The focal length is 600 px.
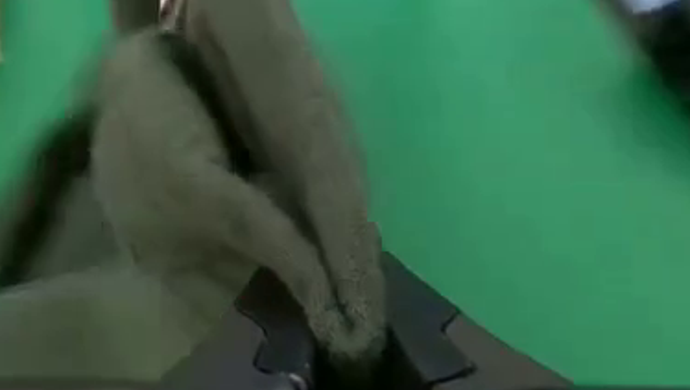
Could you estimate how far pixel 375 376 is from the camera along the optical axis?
74mm

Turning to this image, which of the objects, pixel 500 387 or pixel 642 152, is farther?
pixel 642 152

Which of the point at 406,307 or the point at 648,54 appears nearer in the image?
the point at 406,307

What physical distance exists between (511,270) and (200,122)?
22.1cm

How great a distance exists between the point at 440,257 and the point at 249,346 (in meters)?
0.24

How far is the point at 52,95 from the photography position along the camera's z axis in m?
0.36

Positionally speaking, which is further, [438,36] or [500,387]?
[438,36]

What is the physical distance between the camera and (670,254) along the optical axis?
29.7cm

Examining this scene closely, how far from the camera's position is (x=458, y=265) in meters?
0.30

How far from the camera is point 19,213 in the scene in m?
0.32

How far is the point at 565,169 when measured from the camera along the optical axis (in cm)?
32.0

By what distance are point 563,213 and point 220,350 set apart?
10.64 inches

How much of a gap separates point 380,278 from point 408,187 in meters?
0.23

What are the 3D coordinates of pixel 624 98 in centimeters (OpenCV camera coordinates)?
(14.6, -5.1, 33.7)

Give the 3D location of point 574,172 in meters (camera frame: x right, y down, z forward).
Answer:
(0.113, -0.012, 0.319)

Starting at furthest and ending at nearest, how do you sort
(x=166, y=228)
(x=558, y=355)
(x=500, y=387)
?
(x=558, y=355), (x=166, y=228), (x=500, y=387)

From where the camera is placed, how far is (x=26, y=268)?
1.006ft

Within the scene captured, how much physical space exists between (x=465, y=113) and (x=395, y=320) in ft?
0.90

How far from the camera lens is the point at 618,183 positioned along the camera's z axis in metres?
0.31

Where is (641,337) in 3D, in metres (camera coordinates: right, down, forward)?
(0.125, 0.060, 0.281)

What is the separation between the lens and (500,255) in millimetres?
299

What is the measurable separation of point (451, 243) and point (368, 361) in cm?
23.5

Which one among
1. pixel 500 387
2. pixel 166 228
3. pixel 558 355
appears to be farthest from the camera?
pixel 558 355
